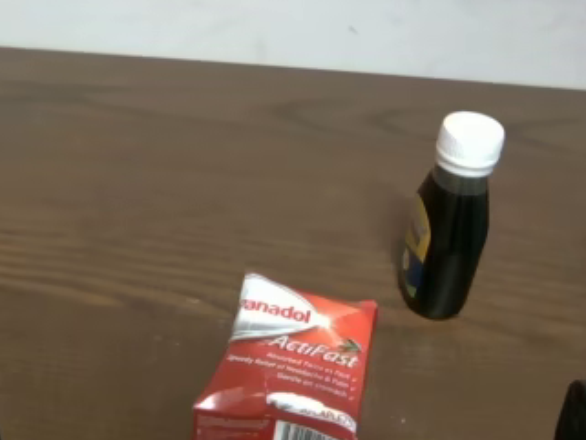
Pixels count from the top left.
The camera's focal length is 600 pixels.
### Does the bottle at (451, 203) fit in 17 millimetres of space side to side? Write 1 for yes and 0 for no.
0

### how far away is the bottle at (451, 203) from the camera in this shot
285 millimetres

